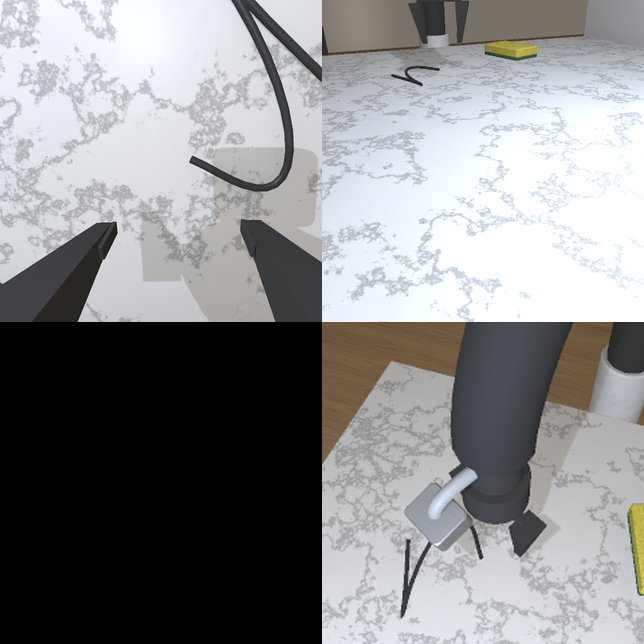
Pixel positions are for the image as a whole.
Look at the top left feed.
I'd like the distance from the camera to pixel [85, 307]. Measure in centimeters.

Approx. 20.3 centimeters

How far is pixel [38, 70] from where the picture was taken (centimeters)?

Approx. 15.7 centimeters

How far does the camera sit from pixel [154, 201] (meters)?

Approx. 0.169 meters

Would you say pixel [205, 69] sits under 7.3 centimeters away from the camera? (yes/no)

No

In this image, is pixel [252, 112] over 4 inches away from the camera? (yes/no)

Yes

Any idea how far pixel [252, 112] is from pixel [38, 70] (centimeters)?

Approx. 14.2 centimeters

